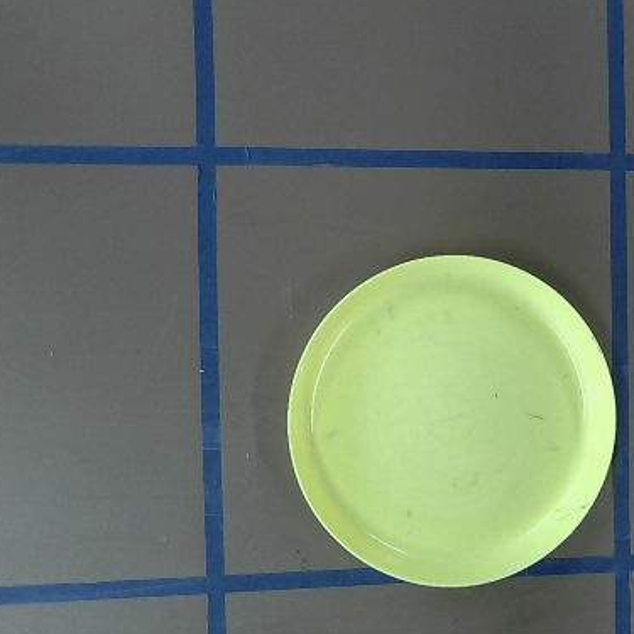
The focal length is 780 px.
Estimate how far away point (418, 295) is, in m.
0.441
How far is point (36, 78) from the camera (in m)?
0.416
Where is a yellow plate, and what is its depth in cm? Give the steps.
Position in the image: (452, 413)
Opposite edges: (451, 256), (451, 585)
Apparent span = 585 - 256 = 329 px
Actual span ≈ 18.6 cm
Depth = focal length × actual span / apparent span = 780 × 18.6 / 329 = 44.1 cm
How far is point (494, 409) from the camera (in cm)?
45.3
